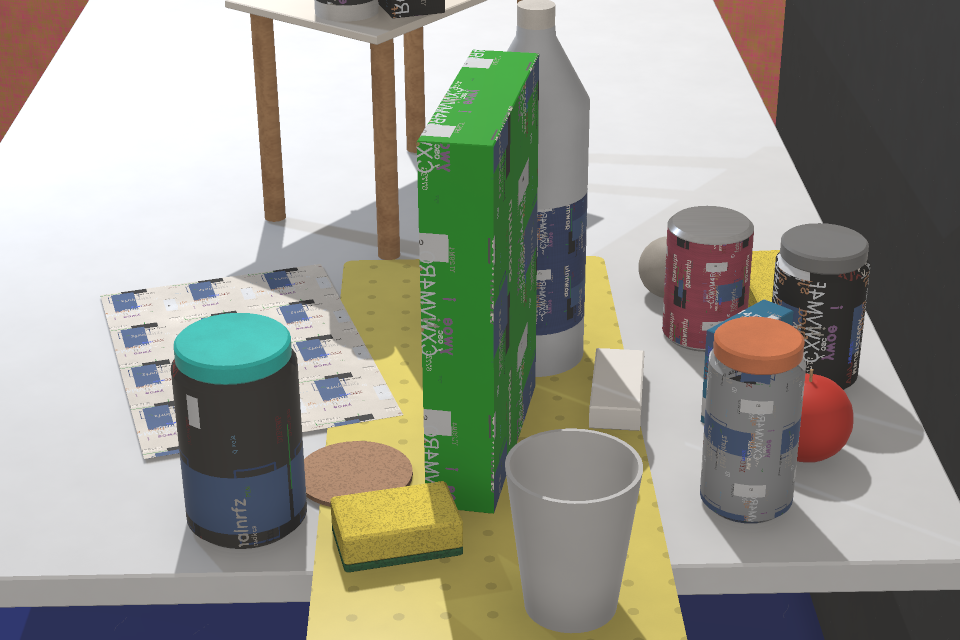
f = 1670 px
1. How far back from the lens is the cup seen at (572, 534)?
106 cm
2. How far back from the lens is the block seen at (617, 389)?
135 cm
3. How far back from the lens is the coaster seen at (354, 470)?
128 cm
4. How far back from the lens is the can seen at (705, 272)?
141 cm
